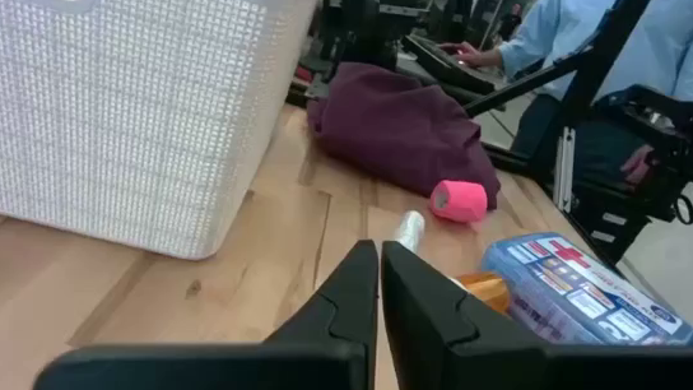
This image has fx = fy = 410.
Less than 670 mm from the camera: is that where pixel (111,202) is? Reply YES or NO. YES
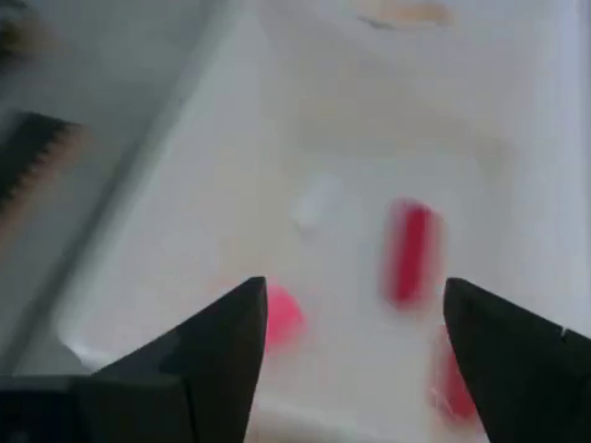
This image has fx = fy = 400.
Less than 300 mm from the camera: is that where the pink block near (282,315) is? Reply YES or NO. NO
